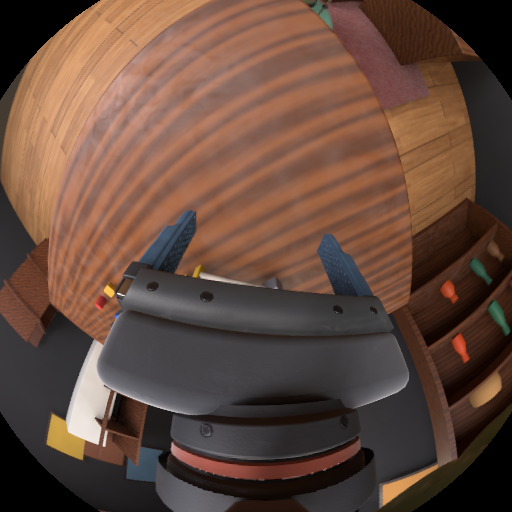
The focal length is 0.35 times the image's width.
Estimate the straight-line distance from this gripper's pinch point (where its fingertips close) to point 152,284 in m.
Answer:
0.107

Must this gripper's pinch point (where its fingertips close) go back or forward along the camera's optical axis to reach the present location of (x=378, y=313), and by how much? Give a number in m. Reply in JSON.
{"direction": "back", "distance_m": 0.086}

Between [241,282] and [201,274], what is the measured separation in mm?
66

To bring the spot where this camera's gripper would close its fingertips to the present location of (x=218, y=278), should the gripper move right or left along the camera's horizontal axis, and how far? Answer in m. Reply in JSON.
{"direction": "left", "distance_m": 0.065}

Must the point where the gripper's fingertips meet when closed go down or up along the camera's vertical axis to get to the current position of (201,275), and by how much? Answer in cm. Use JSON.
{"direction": "down", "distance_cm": 5.2}

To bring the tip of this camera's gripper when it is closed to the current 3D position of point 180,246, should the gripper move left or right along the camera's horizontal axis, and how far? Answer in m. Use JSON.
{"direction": "left", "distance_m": 0.055}

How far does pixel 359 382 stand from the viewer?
0.040 metres

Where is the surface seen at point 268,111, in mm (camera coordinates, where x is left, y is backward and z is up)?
(-15, -167, 172)

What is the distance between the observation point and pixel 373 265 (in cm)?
30.8

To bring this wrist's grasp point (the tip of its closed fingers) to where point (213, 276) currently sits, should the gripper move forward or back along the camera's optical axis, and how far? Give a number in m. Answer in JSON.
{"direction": "forward", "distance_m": 0.133}

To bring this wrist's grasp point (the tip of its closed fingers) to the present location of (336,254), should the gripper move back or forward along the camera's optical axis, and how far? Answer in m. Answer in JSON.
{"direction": "back", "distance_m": 0.025}

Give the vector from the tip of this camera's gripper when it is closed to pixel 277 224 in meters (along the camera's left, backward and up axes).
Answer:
(-0.027, -0.110, 0.025)

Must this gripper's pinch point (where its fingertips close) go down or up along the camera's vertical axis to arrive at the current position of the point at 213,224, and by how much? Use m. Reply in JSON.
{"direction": "up", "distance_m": 0.026}

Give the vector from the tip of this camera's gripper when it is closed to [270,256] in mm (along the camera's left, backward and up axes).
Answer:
(-20, -145, -22)

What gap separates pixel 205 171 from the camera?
0.699ft

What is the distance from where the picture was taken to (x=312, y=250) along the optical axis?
288 mm

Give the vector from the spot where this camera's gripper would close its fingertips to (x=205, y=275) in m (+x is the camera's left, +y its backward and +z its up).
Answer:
(0.085, -0.130, -0.052)

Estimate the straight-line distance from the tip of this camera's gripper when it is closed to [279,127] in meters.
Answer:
0.140
